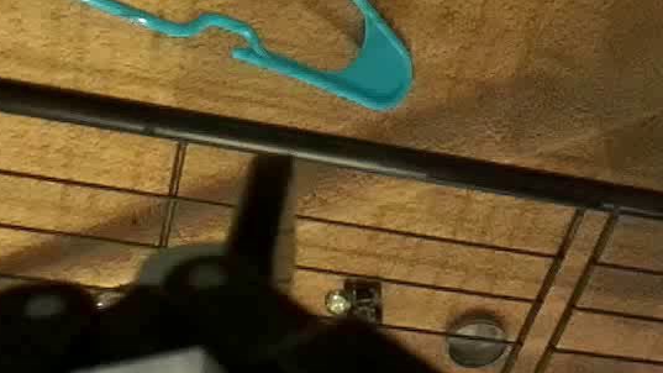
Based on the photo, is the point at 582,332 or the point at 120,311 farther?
the point at 582,332

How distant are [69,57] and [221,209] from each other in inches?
5.44

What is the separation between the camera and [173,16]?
19.84 inches

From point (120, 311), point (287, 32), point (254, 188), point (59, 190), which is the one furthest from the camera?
point (59, 190)

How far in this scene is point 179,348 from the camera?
114 millimetres

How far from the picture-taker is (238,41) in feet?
1.690

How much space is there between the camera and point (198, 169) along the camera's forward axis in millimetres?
568

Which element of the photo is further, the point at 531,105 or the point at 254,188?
the point at 531,105

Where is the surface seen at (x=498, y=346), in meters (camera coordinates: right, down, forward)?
(0.122, 0.116, 0.676)

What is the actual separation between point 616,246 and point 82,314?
1.826ft

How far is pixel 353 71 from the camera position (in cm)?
52.6

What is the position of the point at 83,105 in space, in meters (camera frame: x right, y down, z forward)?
(-0.102, -0.034, 0.375)

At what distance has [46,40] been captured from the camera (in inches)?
20.07

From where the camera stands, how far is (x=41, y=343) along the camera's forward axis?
0.104m

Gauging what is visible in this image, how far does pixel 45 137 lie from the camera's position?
551mm

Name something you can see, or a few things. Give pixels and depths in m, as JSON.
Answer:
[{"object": "rack", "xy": [358, 150], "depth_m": 0.387}]

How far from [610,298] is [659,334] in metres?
0.055

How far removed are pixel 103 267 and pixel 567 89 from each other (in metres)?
0.323
